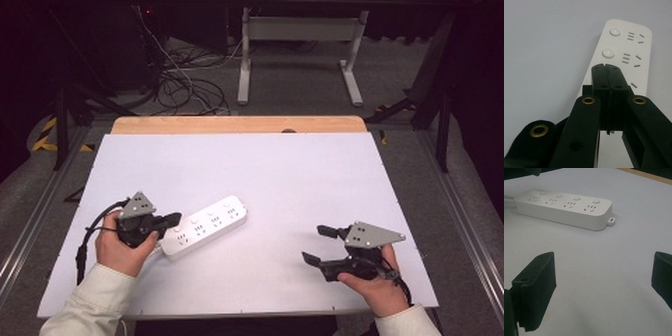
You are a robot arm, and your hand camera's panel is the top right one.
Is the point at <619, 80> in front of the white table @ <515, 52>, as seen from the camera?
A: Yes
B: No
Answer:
A
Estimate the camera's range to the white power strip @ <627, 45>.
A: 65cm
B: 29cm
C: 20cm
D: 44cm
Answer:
C
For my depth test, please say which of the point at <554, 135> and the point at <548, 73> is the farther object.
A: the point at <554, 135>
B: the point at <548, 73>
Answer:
B
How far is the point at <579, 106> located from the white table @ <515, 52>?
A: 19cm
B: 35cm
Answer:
A
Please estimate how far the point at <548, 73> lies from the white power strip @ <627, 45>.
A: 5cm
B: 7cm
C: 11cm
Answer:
C
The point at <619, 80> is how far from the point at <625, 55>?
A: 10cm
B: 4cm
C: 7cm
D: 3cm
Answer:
A
